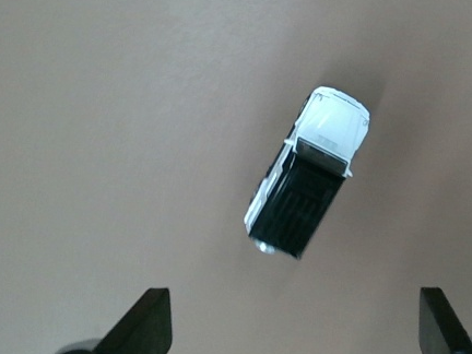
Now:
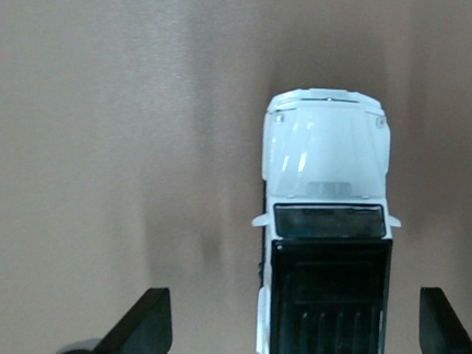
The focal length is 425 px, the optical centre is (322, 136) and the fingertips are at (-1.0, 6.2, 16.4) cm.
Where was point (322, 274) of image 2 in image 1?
[308, 177]
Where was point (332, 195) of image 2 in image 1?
[327, 146]
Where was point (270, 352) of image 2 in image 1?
[265, 200]
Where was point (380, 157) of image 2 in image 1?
[357, 140]
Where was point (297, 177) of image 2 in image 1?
[314, 130]
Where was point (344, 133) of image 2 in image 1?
[346, 120]
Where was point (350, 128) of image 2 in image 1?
[350, 119]
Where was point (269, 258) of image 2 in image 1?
[283, 159]
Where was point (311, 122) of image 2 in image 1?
[333, 108]
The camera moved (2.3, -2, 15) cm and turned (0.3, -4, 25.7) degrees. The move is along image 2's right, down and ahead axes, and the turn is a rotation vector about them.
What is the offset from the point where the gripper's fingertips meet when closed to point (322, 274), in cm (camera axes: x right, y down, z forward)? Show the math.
In image 1: (308, 177)
Lens distortion: small
With the camera's turn undone = (308, 177) rotated by (-0.3, 4, -25.7) degrees = (356, 175)
Disparity in y = 175 - 274 = -99 px
Pixels from centre = 175 - 136 = 39 px
Depth = (focal length * move down - pixels from centre * move ahead) / disparity = (425 * (-2) - 39 * 15) / (-99) = (-850 - 585) / (-99) = -1435 / (-99) = 14.5 cm
Right of the camera = (x - centre x) * depth / focal length = (322 - 322) * 14.5 / 425 = 0.0 cm
Down from the camera = (y - centre y) * depth / focal length = (274 - 136) * 14.5 / 425 = 4.7 cm
Offset = (right, down, depth) - fingertips = (0.0, 4.7, 14.5) - (-1.0, 6.2, 16.4) = (1.0, -1.5, -1.9) cm
Would closing now pinch that exact spot? maybe
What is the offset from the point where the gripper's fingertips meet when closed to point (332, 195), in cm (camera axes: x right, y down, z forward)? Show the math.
In image 1: (327, 146)
Lens distortion: small
With the camera's turn undone = (327, 146) rotated by (-0.3, 4, -25.7) degrees = (360, 138)
Disparity in y = 138 - 195 = -57 px
Pixels from centre = 138 - 136 = 2 px
Depth = (focal length * move down - pixels from centre * move ahead) / disparity = (425 * (-2) - 2 * 15) / (-57) = (-850 - 30) / (-57) = -880 / (-57) = 15.4 cm
Right of the camera = (x - centre x) * depth / focal length = (332 - 322) * 15.4 / 425 = 0.4 cm
Down from the camera = (y - centre y) * depth / focal length = (195 - 136) * 15.4 / 425 = 2.1 cm
Offset = (right, down, depth) - fingertips = (0.4, 2.1, 15.4) - (-1.0, 6.2, 16.4) = (1.4, -4.1, -1.0) cm
Would closing now pinch that exact spot? no
